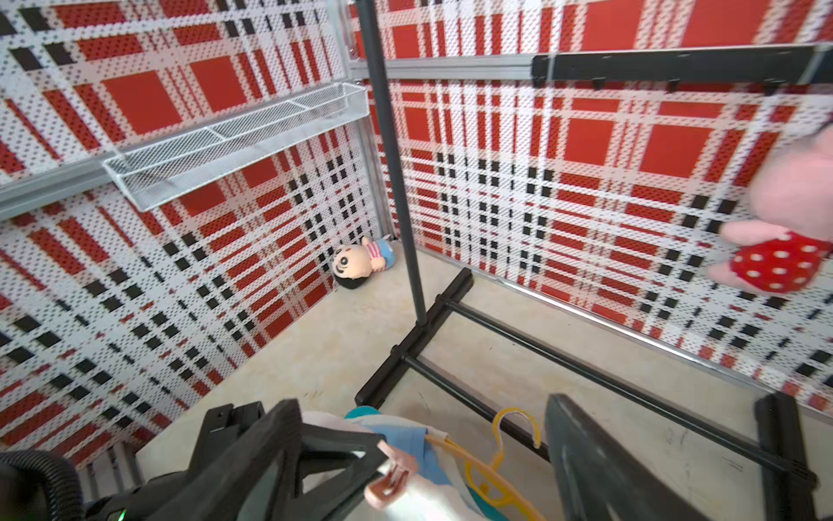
1. how far up or down should you move the gripper, in its own frame, to line up on the pink clothespin at pixel x=386, y=489?
(a) 103mm up (b) 103mm down
(b)
2. Is the pink clothespin at pixel x=386, y=489 positioned to the left or right of the gripper in this frame?
(a) right (b) left
(b)
